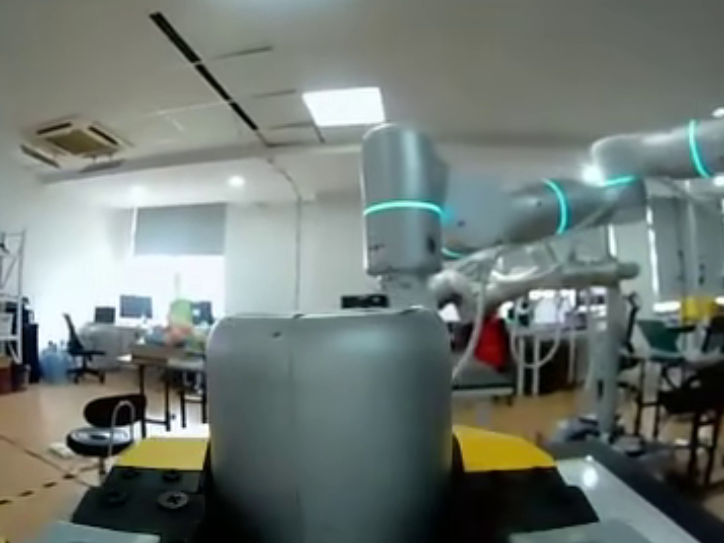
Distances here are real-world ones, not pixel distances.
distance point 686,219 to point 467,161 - 9 ft.
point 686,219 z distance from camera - 12 ft.
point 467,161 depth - 13 ft.
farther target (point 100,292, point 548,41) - Point 100,292.
